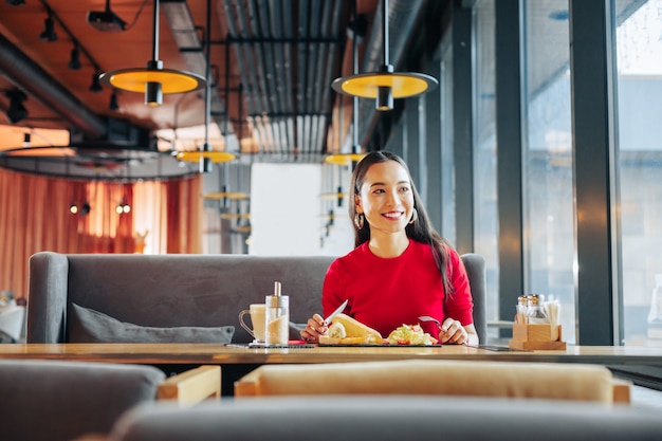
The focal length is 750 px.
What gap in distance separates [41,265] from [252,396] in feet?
7.46

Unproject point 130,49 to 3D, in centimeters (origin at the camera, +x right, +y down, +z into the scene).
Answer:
(-260, -222, 980)

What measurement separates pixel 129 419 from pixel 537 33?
4208mm

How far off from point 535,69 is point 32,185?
1536cm

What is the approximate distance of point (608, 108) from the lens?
3279mm

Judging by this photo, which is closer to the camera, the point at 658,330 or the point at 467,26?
the point at 658,330

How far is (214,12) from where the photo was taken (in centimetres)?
844

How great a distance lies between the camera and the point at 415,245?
8.60ft

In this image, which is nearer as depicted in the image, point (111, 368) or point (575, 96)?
point (111, 368)

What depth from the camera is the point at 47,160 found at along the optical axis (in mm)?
16906

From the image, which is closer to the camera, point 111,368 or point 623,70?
point 111,368

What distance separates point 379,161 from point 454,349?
2.83 ft

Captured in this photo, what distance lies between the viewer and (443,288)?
8.41 ft

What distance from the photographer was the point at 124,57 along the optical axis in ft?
33.5

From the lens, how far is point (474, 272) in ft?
10.4

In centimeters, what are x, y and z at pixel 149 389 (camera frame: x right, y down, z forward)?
(-27, 25, 112)

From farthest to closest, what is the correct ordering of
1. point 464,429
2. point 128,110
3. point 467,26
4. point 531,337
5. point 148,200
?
point 148,200 > point 128,110 > point 467,26 > point 531,337 > point 464,429

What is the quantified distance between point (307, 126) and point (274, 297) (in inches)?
413

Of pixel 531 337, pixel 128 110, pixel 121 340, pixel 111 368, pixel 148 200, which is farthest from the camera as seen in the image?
pixel 148 200

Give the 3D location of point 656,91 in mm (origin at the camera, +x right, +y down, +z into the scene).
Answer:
(1232, -489, 2859)

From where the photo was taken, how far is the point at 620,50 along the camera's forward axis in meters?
3.22

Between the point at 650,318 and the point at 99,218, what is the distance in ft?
55.9

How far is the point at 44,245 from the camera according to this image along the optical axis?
17609 millimetres
